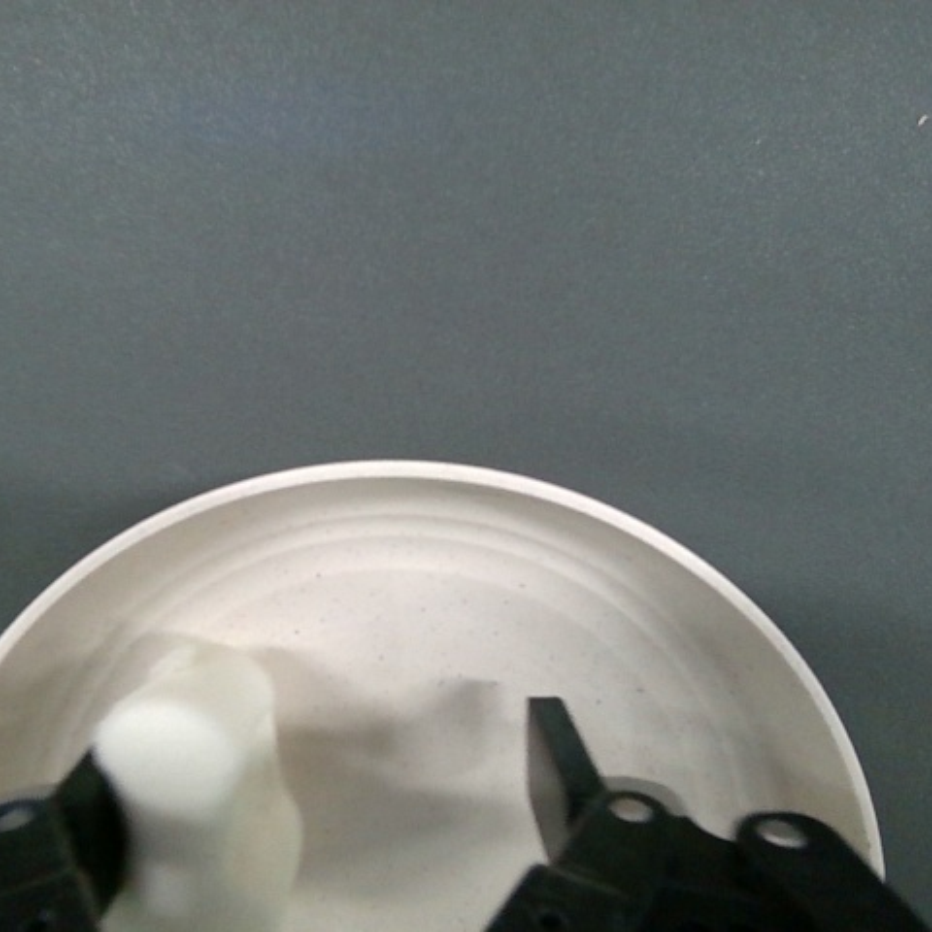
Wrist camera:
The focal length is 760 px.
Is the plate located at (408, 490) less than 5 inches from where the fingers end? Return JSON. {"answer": true}
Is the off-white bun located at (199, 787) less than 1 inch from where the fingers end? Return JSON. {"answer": false}
